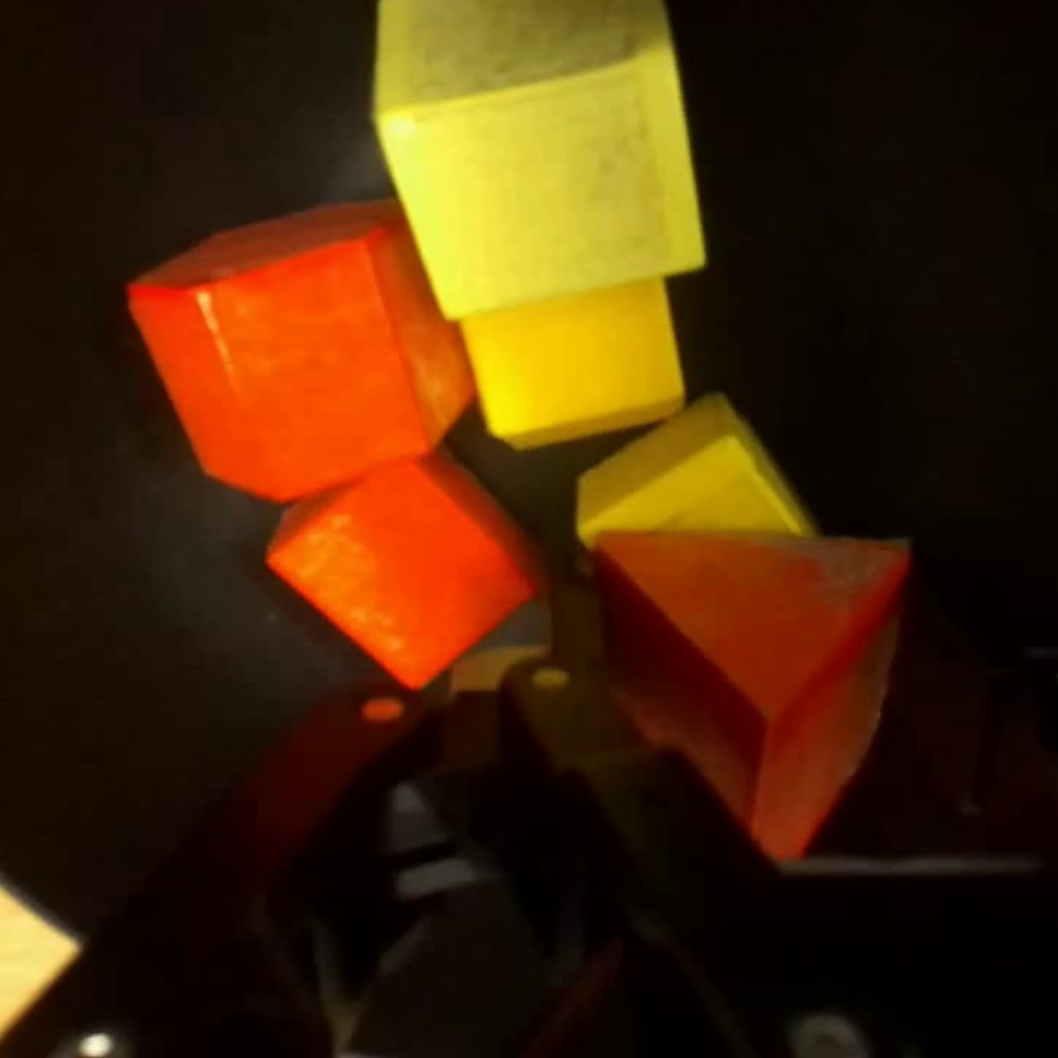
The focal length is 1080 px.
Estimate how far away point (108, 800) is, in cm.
16.4
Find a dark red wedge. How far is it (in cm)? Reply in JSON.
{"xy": [776, 634], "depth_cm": 13.4}
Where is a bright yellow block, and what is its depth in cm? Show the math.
Location: (578, 369)
Endpoints: (477, 386), (676, 346)
Size in the image = sqrt((676 - 477)^2 + (386 - 346)^2) = 203 px
Physical size ≈ 2.7 cm
Depth = focal length * physical size / size in the image = 1080 * 2.7 / 203 = 14.4 cm
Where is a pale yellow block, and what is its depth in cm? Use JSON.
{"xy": [548, 193], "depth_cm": 12.4}
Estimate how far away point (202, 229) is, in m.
0.157
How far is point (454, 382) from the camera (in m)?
0.156
